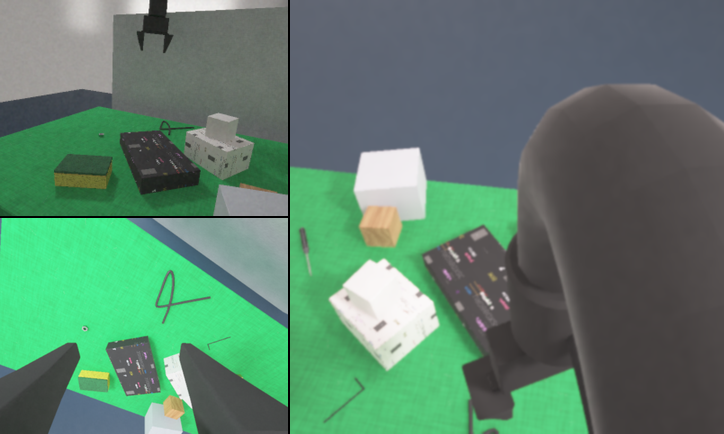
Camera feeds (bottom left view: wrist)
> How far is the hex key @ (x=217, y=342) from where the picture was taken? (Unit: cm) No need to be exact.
~47 centimeters
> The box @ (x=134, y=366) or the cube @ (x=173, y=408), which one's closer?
the box
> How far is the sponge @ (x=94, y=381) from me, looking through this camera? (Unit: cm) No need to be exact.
~52 centimeters
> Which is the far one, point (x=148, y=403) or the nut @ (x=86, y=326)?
point (x=148, y=403)
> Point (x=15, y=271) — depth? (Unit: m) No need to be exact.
~0.37 meters
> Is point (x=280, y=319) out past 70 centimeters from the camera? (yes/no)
yes
